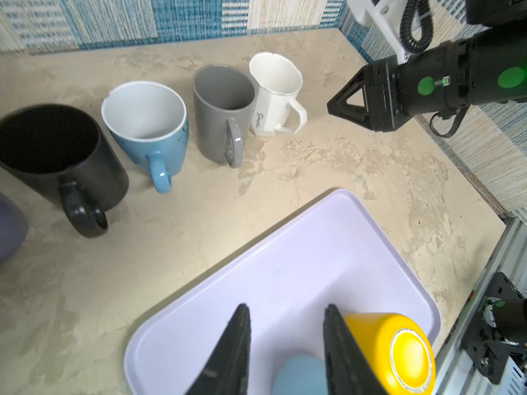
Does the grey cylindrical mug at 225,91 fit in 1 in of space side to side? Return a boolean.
False
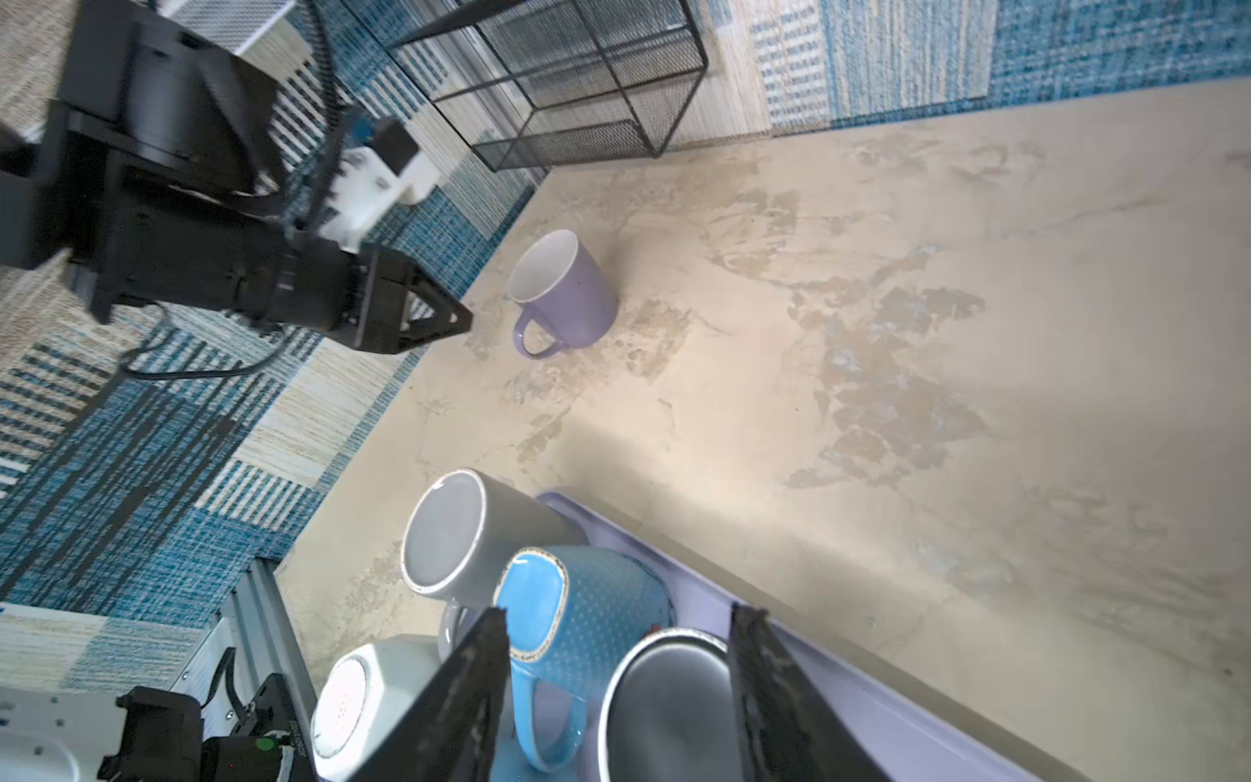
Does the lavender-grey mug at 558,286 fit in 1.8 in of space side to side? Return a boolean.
False
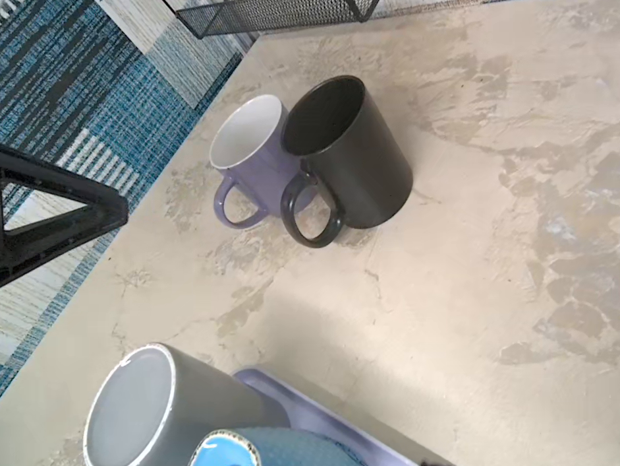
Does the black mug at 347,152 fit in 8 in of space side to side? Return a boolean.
True
